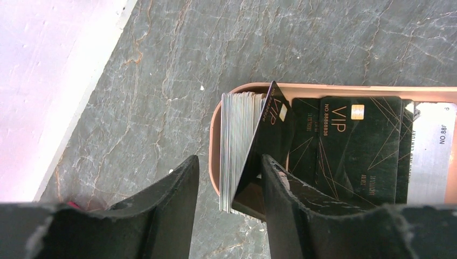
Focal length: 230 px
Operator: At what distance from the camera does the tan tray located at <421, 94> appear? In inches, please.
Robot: 6.0 in
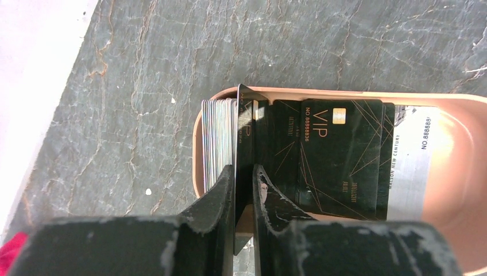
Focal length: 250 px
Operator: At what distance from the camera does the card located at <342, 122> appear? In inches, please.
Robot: 6.8 in
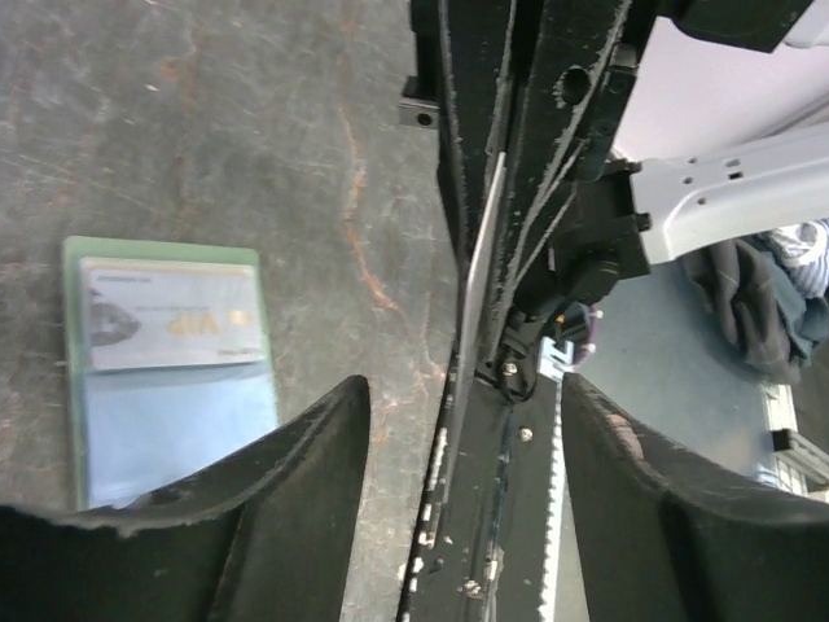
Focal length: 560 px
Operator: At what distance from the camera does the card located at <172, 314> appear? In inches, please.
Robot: 12.3 in
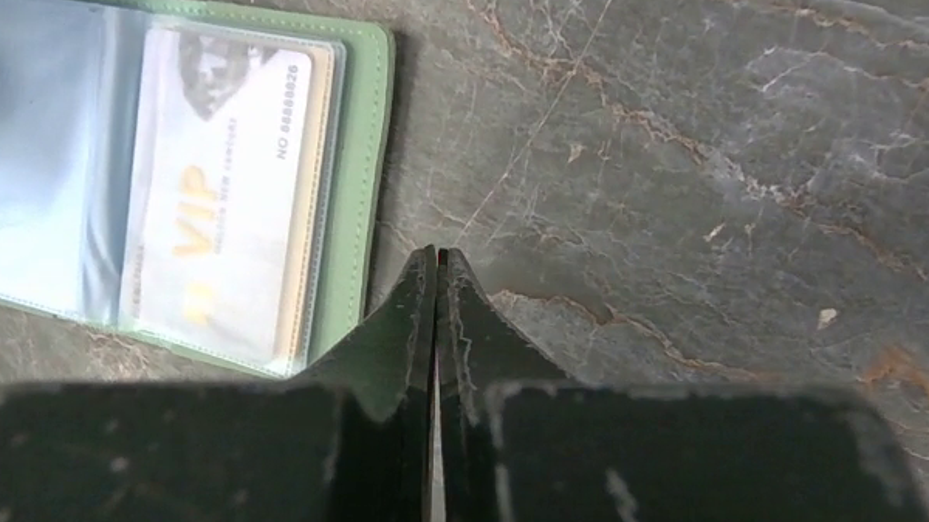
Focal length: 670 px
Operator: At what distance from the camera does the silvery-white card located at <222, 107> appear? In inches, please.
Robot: 7.2 in
